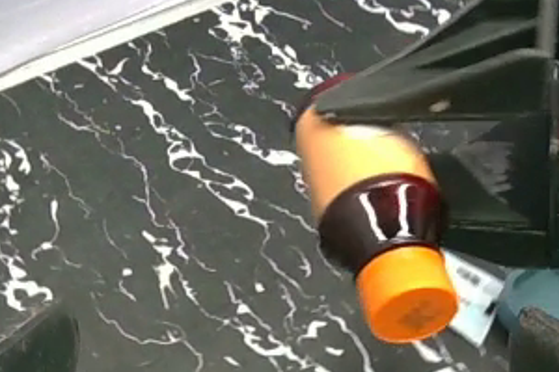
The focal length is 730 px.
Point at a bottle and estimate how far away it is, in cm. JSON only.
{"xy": [375, 196], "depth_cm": 22.7}
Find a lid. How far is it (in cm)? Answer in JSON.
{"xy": [405, 285], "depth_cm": 21.2}
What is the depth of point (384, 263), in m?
0.219
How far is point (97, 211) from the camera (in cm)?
51.9
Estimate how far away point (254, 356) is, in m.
0.475
